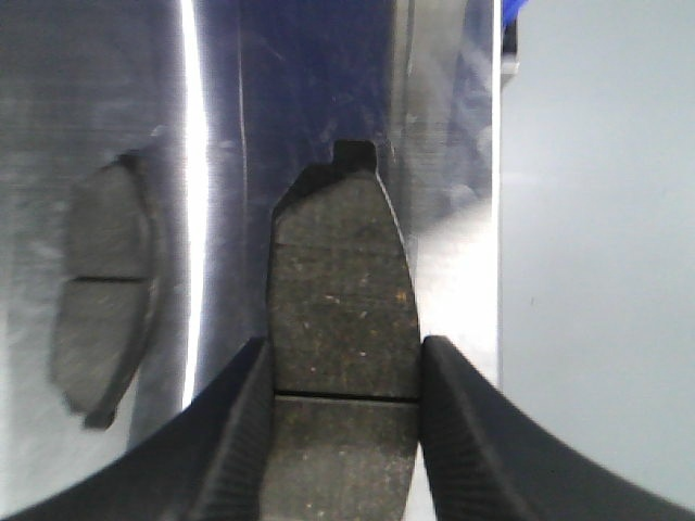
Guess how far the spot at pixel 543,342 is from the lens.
38.5 in
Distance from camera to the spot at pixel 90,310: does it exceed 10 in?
No
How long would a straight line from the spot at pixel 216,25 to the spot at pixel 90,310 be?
5.3 in
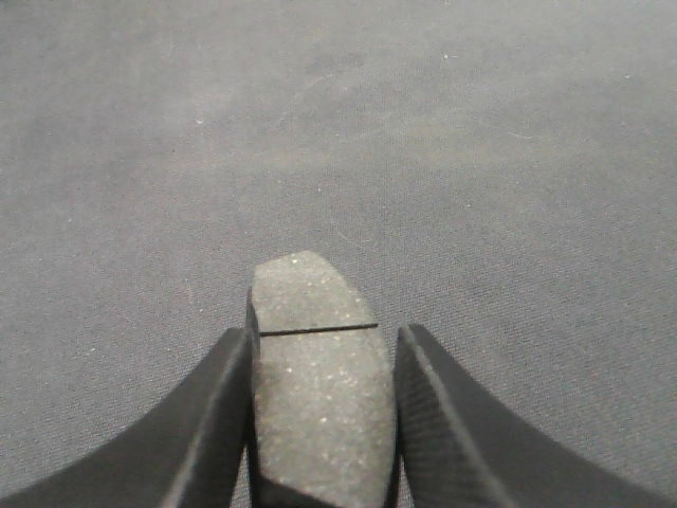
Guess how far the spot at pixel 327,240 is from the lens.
15.5 in
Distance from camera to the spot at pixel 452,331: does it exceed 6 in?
Yes
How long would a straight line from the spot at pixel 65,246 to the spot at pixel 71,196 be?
2.2 in
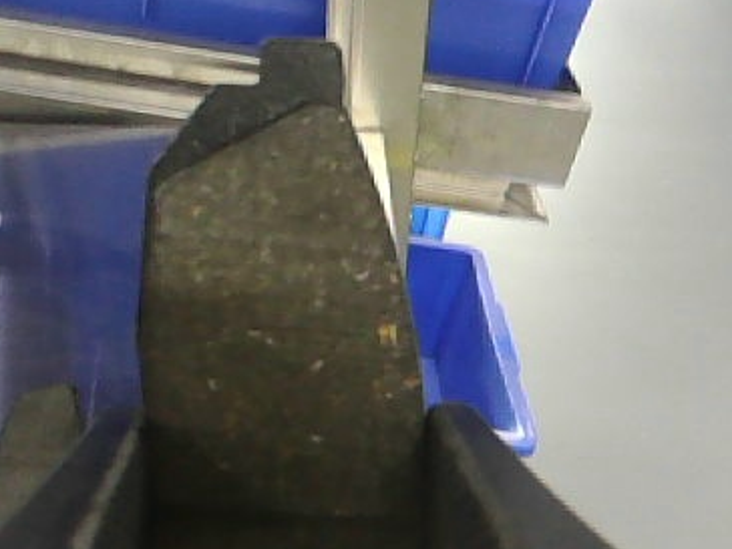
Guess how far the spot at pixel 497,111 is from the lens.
27.5 in
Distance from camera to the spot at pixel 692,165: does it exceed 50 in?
Yes
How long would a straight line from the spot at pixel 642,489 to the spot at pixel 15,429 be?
48.6 in
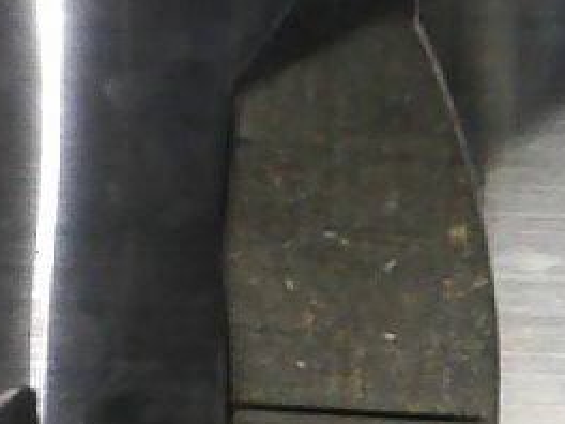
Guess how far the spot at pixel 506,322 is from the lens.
5.2 in
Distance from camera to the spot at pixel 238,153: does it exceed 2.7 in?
Yes
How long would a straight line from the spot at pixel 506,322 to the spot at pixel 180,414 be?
1.7 in
